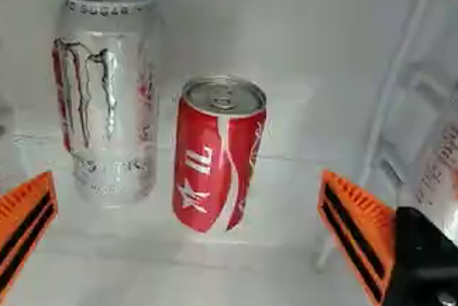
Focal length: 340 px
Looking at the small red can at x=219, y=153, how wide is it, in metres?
~0.052 metres.
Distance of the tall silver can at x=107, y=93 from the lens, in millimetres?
~205 millimetres.
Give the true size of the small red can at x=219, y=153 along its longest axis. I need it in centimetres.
~10.1 centimetres.
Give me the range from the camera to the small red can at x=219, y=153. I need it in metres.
~0.206 metres.
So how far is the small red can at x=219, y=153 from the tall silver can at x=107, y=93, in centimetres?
~7.7 centimetres.
